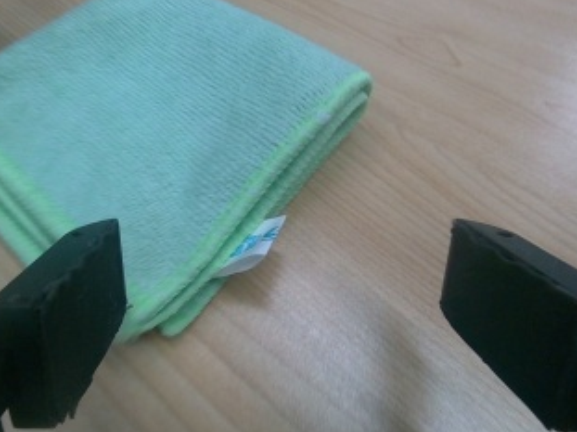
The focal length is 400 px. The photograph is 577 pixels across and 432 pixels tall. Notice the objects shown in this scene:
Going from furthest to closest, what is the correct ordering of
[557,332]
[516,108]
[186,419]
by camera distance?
[516,108]
[186,419]
[557,332]

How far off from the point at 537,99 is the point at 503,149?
0.112 feet

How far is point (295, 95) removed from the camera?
143 mm

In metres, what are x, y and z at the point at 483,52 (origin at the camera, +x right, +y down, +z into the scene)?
(0.088, -0.075, 0.193)

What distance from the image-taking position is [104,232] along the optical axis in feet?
0.249

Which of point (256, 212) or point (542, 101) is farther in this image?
point (542, 101)

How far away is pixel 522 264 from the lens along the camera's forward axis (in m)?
0.075

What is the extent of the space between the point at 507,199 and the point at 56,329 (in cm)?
14.8

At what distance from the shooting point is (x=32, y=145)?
140 mm

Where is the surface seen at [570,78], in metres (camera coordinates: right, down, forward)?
(0.120, -0.059, 0.185)

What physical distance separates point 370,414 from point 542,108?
14.2cm

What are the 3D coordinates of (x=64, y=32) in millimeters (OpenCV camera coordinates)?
(-93, -76, 157)

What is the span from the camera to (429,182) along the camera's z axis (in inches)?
6.09

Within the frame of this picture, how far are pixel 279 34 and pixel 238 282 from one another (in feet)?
0.310

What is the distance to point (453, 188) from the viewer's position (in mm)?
154

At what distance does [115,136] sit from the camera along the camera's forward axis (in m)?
0.143

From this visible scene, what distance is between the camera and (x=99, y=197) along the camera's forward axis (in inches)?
5.02

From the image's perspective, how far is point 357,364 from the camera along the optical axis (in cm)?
12.0

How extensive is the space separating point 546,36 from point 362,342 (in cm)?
17.3

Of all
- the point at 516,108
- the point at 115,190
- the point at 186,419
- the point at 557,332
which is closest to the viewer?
the point at 557,332

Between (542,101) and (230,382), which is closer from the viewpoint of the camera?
(230,382)

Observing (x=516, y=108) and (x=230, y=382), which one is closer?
(x=230, y=382)

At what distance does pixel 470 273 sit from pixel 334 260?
0.181ft
